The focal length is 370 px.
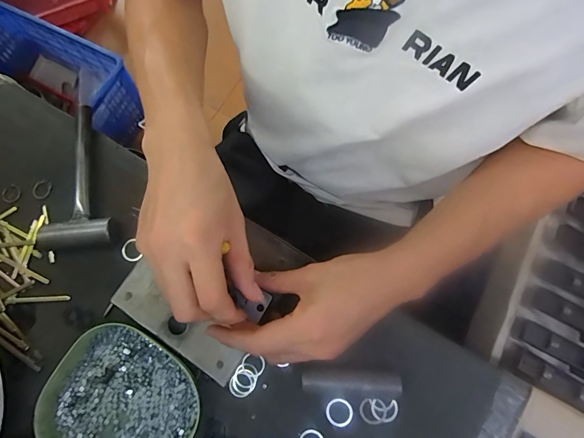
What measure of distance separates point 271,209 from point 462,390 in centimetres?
32.0

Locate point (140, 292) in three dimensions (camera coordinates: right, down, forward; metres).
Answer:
(-0.159, 0.077, 0.379)

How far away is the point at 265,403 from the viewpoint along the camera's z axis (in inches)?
14.75

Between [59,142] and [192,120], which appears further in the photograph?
[59,142]

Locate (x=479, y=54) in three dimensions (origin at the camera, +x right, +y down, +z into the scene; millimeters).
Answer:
(120, -106, 252)

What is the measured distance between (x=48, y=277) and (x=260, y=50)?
0.334 metres

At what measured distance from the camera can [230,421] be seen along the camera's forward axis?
370 mm

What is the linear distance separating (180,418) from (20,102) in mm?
432

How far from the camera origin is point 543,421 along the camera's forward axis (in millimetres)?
375

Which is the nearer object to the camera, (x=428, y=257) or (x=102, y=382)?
(x=428, y=257)

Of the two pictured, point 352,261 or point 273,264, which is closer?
point 352,261

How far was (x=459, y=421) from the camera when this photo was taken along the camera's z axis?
374 millimetres

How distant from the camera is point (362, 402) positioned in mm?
377

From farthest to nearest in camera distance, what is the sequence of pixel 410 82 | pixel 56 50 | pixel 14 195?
pixel 56 50 > pixel 14 195 > pixel 410 82

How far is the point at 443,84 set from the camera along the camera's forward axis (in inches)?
11.05

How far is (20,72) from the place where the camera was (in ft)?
3.936

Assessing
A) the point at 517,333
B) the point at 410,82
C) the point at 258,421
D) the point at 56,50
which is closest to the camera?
the point at 410,82

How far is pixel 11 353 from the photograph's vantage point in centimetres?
37.6

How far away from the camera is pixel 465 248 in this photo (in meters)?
0.340

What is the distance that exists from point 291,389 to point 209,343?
9.5 centimetres

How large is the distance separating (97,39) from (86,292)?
137.3 cm

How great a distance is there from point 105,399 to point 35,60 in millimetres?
1362

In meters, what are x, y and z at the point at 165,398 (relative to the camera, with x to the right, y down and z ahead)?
(-0.128, 0.181, 0.368)
